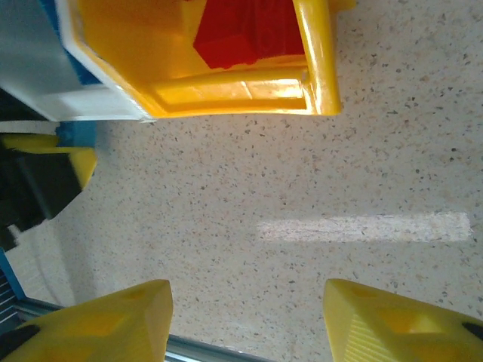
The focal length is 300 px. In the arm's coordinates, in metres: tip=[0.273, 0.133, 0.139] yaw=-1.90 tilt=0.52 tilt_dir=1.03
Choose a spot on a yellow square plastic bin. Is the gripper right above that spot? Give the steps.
Yellow square plastic bin: pixel (134, 44)
Going straight down, the gripper lands at: (339, 176)
Error right in the picture ~ -0.105 m
Error up in the picture ~ 0.081 m
Picture right, in the arm's axes = (cos(yaw), sin(yaw)) = (cos(-1.90), sin(-1.90)) = (-0.323, -0.946)
Picture up, in the arm's axes = (-sin(yaw), cos(yaw)) = (0.946, -0.323)
Move = error right * picture right + error up * picture up = -0.105 * (-0.323, -0.946) + 0.081 * (0.946, -0.323) = (0.111, 0.073) m
Target = tip + move = (0.273, 0.133) + (0.111, 0.073) = (0.384, 0.206) m
Distance to move = sqrt(0.111**2 + 0.073**2) = 0.133 m
Lined up (within 0.02 m)? 0.133 >= 0.02, so no
